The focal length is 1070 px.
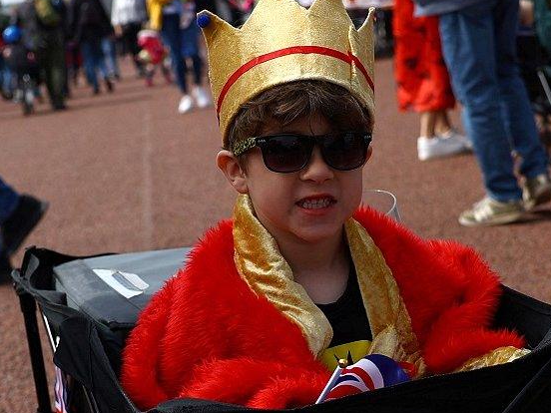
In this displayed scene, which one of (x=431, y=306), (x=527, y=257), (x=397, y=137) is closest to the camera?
(x=431, y=306)

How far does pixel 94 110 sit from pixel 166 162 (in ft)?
22.9

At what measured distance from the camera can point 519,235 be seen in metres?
5.08

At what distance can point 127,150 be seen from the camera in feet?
34.3

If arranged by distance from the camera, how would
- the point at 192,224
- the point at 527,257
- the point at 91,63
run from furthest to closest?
the point at 91,63 → the point at 192,224 → the point at 527,257

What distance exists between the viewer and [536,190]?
531cm

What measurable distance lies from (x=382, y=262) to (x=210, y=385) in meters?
0.52

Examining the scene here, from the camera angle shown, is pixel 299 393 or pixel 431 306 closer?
pixel 299 393

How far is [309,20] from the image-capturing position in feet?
6.54

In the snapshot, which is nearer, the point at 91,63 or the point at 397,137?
the point at 397,137

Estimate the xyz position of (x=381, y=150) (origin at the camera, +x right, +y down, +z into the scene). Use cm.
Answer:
(84, -44, 834)

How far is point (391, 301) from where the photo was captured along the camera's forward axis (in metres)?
2.13

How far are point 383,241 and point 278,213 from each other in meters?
0.26

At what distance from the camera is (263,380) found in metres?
1.83

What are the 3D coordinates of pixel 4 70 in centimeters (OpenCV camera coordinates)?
(-509, -257, 2046)

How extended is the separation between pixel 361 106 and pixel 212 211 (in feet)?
15.3

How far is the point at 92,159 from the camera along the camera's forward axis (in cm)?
1009

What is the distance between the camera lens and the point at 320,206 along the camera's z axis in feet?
6.73

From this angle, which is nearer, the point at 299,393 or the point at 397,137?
the point at 299,393

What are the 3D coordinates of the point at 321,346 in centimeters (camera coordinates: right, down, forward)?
(9, 26, 202)

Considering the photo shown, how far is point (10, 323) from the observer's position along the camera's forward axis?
4.65 metres

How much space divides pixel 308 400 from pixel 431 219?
3.94 m

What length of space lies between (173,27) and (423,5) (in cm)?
768
